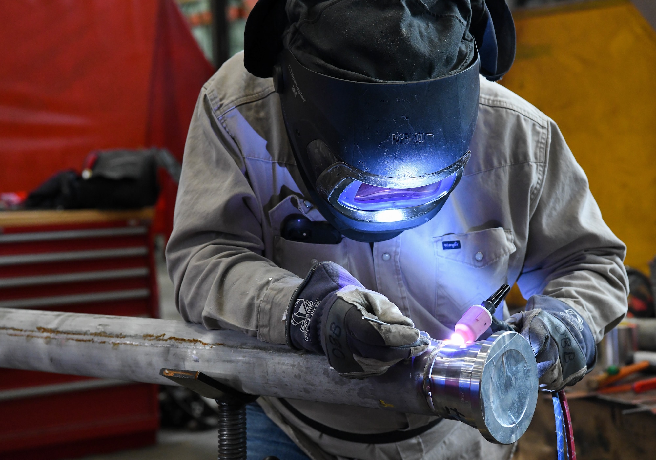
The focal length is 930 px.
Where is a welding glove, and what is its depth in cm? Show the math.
Location: (347, 326)
Edges: (293, 296), (411, 356)
Size in pixels = √((411 - 293)² + (356 - 296)²) = 132 px
Real size ≈ 15.7 cm
Depth = focal length × real size / size in pixels = 930 × 15.7 / 132 = 110.6 cm
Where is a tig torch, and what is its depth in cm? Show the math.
Location: (481, 319)
Edges: (454, 342), (509, 290)
Size in pixels = √((509 - 454)² + (342 - 290)²) = 76 px
Real size ≈ 9.4 cm
Depth = focal length × real size / size in pixels = 930 × 9.4 / 76 = 115.0 cm
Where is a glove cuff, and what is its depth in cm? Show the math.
Location: (292, 306)
Edges: (287, 345), (315, 263)
Size in pixels = √((315 - 287)² + (345 - 263)²) = 87 px
Real size ≈ 10.8 cm
Depth = focal length × real size / size in pixels = 930 × 10.8 / 87 = 115.4 cm
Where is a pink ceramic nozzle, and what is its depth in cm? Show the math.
Location: (473, 323)
Edges: (461, 336), (486, 308)
Size in pixels = √((486 - 461)² + (336 - 308)²) = 38 px
Real size ≈ 4.6 cm
Depth = focal length × real size / size in pixels = 930 × 4.6 / 38 = 112.6 cm
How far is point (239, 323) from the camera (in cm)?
124.6
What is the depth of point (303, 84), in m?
1.286
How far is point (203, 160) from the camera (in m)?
1.449
